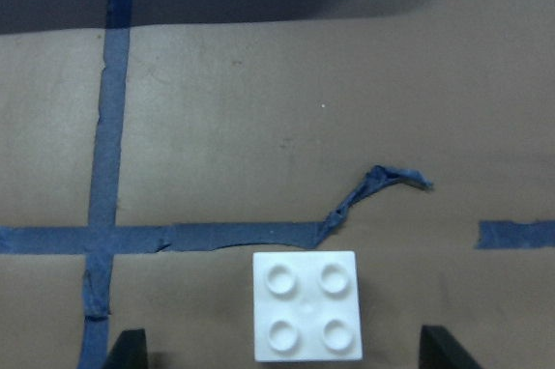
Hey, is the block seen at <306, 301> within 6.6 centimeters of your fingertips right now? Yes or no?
Yes.

